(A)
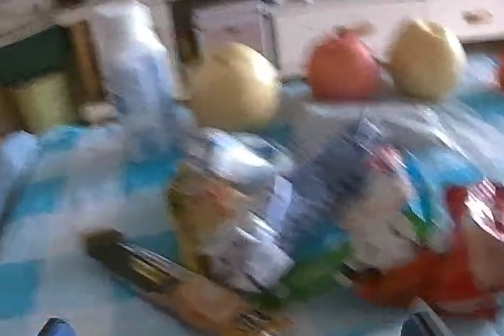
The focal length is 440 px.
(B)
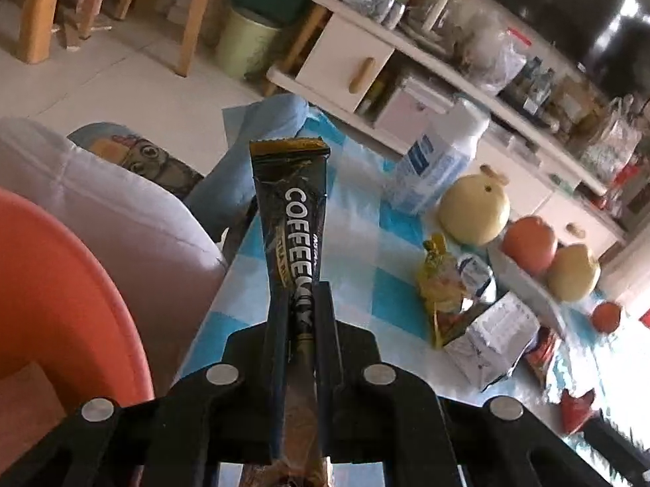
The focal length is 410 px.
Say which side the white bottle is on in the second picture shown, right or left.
Right.

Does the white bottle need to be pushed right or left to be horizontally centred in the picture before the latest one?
Right.

